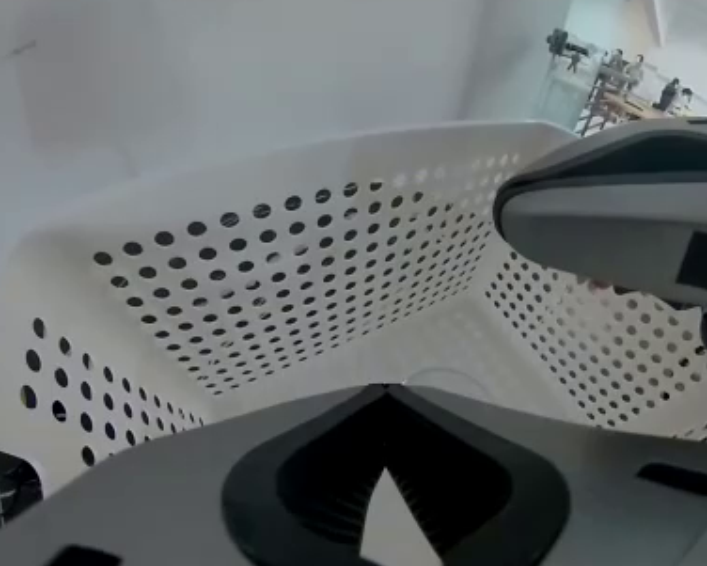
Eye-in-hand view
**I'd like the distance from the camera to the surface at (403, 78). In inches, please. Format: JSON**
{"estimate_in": 20.1}

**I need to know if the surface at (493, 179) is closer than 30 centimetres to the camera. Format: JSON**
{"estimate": true}

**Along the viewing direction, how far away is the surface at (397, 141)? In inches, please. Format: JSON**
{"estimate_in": 5.2}

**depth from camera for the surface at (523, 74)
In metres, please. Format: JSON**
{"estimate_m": 0.716}

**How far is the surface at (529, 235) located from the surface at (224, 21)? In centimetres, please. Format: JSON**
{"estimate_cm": 46.0}

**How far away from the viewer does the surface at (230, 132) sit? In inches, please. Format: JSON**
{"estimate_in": 16.0}

